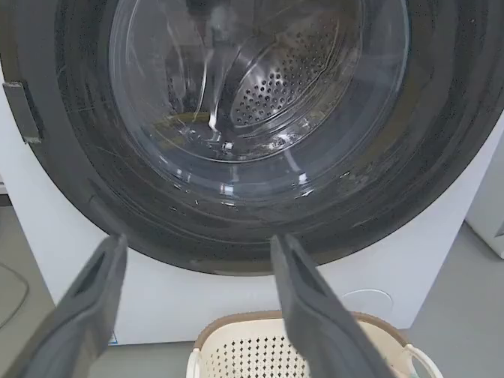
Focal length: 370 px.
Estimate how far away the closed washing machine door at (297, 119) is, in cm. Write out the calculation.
Physical span ~ 48.4 cm
Edges: (16, 119), (496, 119)
Span in pixels = 496 - 16 = 480 px
Depth = focal length * physical span / span in pixels = 370 * 48.4 / 480 = 37.3 cm
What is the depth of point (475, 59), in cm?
33.9
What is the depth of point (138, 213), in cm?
44.6
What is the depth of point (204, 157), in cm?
47.9
